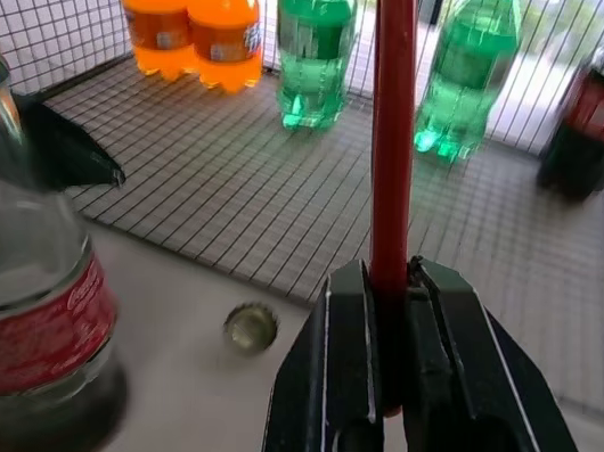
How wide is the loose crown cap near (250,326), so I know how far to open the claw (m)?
That'd be about 0.029 m.
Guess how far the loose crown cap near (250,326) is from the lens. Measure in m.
The camera is 0.242 m from the loose crown cap near (250,326).
